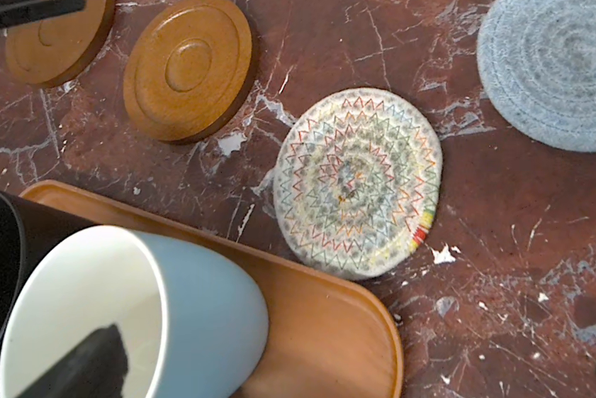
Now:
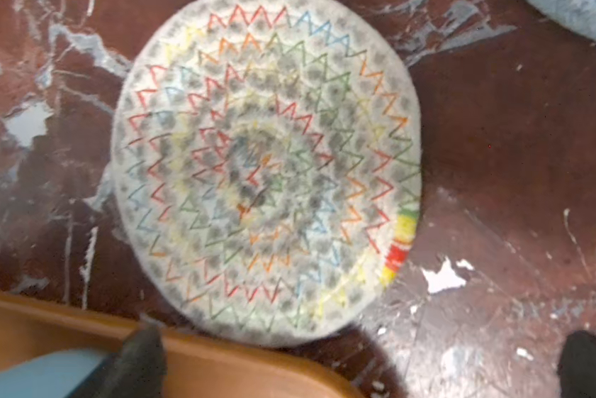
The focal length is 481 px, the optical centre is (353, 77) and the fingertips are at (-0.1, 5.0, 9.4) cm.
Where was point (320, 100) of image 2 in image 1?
[392, 148]
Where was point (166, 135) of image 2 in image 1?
[308, 155]
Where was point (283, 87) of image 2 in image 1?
[374, 139]
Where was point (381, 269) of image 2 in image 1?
[410, 240]
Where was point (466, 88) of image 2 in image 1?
[467, 155]
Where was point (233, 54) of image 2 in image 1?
[352, 119]
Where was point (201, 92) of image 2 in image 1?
[331, 136]
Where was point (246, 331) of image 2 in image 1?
[329, 267]
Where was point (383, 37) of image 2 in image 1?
[429, 122]
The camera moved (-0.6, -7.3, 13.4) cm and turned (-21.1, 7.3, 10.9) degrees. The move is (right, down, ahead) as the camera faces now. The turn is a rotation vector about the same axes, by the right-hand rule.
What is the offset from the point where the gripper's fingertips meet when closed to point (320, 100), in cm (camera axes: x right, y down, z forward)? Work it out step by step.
Match in image 1: (392, 148)
Lens distortion: small
With the camera's turn undone = (392, 148) rotated by (21.1, -7.3, -10.9) degrees = (326, -33)
Shift in y = -33 - 100 = -133 px
Pixels from centre = -33 - 77 = -110 px
Depth = (focal length * move down - pixels from centre * move ahead) / shift = (481 * (-7.3) - (-110) * 13.4) / (-133) = (-3511.3 - (-1474)) / (-133) = -2037.3 / (-133) = 15.3 cm
Right of the camera = (x - centre x) * depth / focal length = (320 - 353) * 15.3 / 481 = -1.0 cm
Down from the camera = (y - centre y) * depth / focal length = (100 - 77) * 15.3 / 481 = 0.7 cm
Offset = (right, down, depth) - fingertips = (-1.0, 0.7, 15.3) - (-0.1, 5.0, 9.4) = (-0.9, -4.3, 5.9) cm
Between the fingers? no
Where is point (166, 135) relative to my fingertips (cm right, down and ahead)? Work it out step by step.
Match in image 1: (308, 155)
Lens distortion: small
With the camera's turn undone = (308, 155) rotated by (21.1, -7.3, -10.9) degrees = (243, -10)
Shift in y = -10 - 135 = -145 px
Pixels from centre = -10 - 77 = -87 px
Depth = (focal length * move down - pixels from centre * move ahead) / shift = (481 * (-7.3) - (-87) * 13.4) / (-145) = (-3511.3 - (-1165.8)) / (-145) = -2345.5 / (-145) = 16.2 cm
Right of the camera ~ -6.2 cm
Down from the camera ~ 1.8 cm
Offset = (right, down, depth) - fingertips = (-6.2, 1.8, 16.2) - (-0.1, 5.0, 9.4) = (-6.1, -3.2, 6.8) cm
Between the fingers? no
